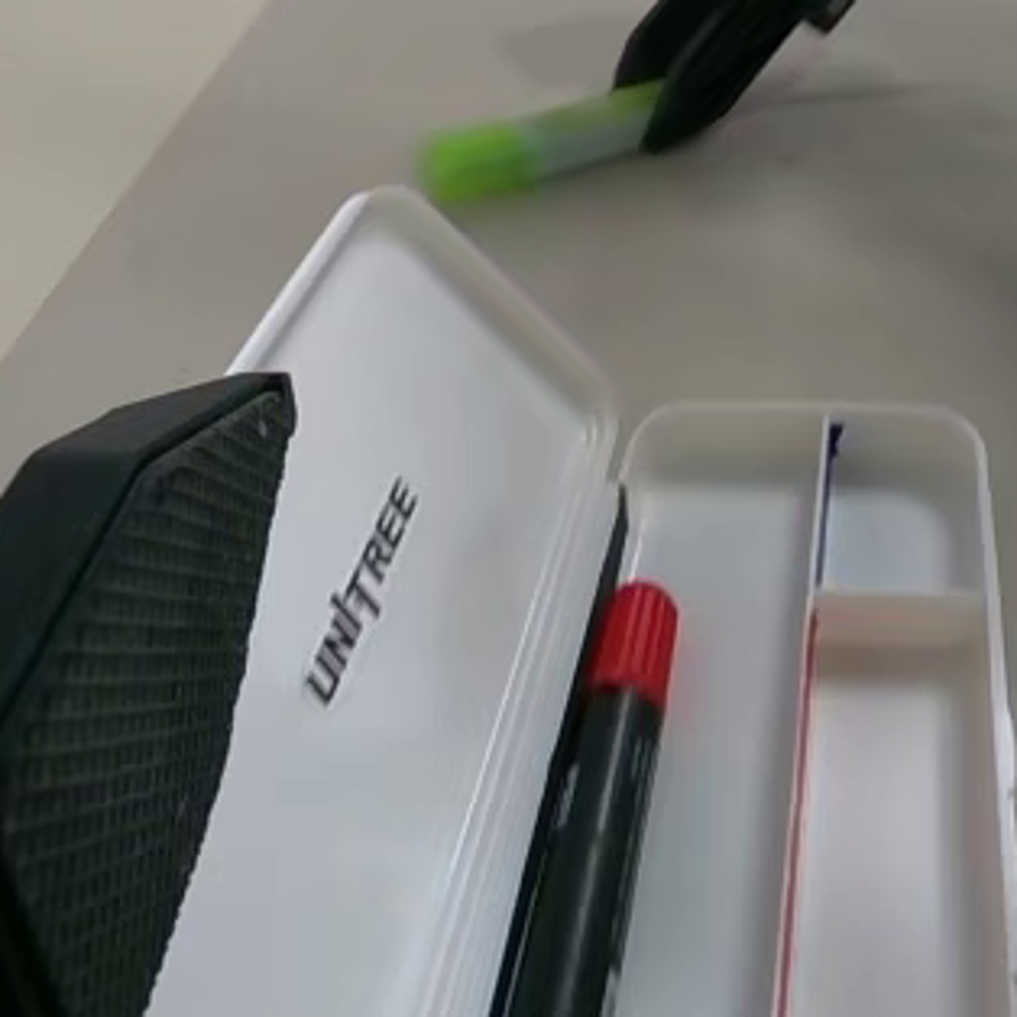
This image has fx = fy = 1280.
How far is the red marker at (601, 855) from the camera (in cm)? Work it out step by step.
Physical size ≈ 1.8 cm
Edges: (542, 842), (637, 863)
Size in pixels = √((637 - 542)² + (863 - 842)²) = 97 px
Distance = focal length · physical size / size in pixels = 1280 · 1.8 / 97 = 23.8 cm
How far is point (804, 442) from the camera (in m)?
0.325
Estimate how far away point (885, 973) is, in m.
0.217
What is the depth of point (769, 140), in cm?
46.0
